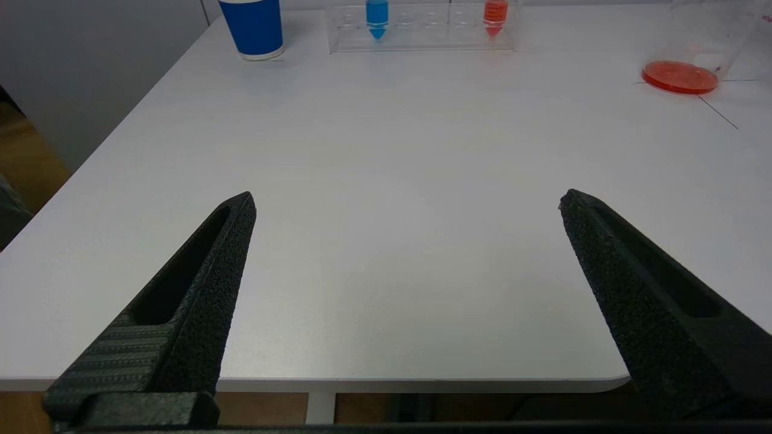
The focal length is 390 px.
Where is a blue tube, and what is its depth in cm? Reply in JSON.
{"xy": [379, 23], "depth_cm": 48.8}
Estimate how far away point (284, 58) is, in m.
0.500
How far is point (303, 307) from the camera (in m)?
0.247
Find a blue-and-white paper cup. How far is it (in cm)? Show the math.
Position in the image: (258, 28)
Endpoints: (230, 30), (281, 26)
Span in the image = √((281 − 230)² + (30 − 26)²) = 51 px
Actual span ≈ 6.0 cm
Depth = focal length × actual span / span in the image = 390 × 6.0 / 51 = 45.9 cm
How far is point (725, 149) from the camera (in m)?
0.350
